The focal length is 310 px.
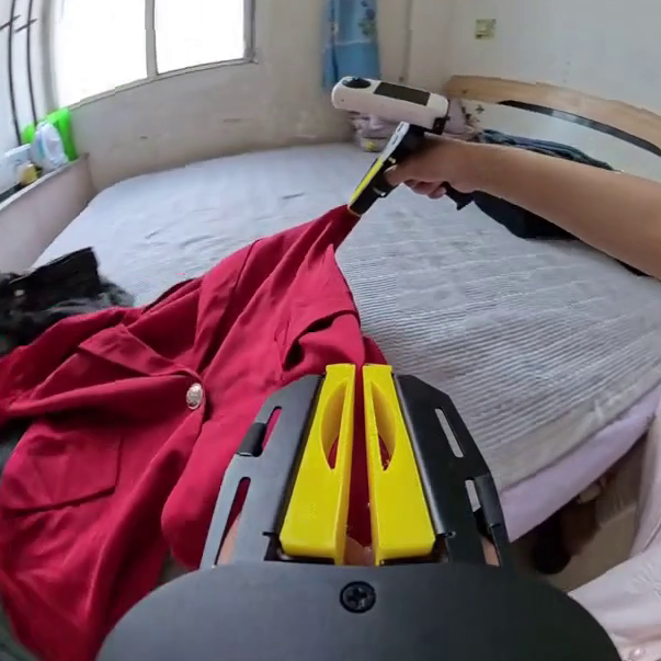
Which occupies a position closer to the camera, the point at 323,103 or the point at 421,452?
the point at 421,452

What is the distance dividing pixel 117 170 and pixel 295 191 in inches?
58.01

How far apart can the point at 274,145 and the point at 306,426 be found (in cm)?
216.5

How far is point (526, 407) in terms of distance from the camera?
1.148 feet

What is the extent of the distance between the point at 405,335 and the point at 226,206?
827 millimetres

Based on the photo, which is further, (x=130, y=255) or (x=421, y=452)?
(x=130, y=255)

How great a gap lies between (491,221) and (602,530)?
2.864ft

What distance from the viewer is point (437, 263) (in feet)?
2.078

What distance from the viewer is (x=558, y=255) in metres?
0.673

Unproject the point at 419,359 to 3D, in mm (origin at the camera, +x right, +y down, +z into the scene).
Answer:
(126, 40, 426)

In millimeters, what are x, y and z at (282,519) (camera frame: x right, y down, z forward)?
(-12, 44, 64)

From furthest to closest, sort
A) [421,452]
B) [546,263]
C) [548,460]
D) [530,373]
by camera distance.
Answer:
[546,263] → [530,373] → [548,460] → [421,452]

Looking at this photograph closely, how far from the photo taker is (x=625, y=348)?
41.4 cm

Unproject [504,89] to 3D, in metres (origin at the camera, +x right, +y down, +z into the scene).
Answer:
(0.927, -1.399, 1.272)

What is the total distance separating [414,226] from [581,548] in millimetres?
904

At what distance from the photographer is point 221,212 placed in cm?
95.1

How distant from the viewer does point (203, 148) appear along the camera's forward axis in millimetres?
1716

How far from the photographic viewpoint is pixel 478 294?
1.783 feet

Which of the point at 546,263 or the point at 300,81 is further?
the point at 300,81

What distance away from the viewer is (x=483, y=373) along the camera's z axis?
40.0 centimetres

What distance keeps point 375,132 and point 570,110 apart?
102.7 cm

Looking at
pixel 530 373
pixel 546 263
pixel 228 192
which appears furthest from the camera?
pixel 228 192

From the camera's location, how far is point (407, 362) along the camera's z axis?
16.67 inches
